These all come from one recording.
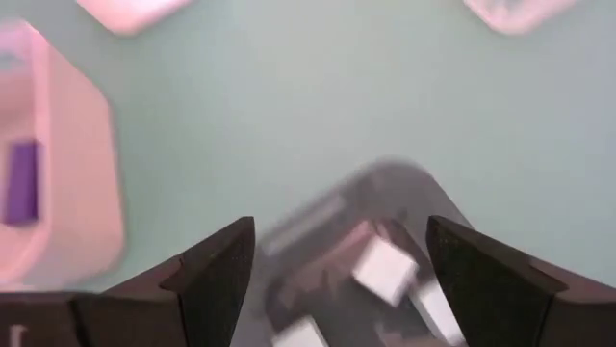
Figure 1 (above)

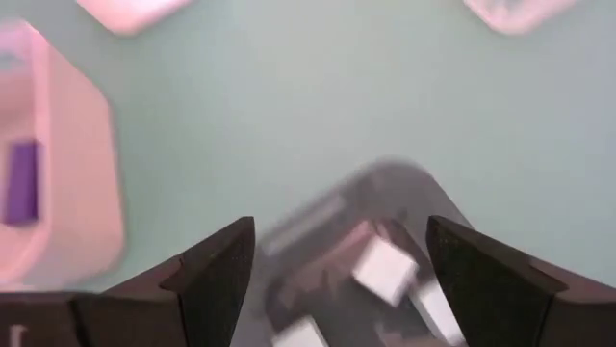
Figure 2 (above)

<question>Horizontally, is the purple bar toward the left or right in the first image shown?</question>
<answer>Left</answer>
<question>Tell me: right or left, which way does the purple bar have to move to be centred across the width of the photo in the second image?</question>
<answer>Right</answer>
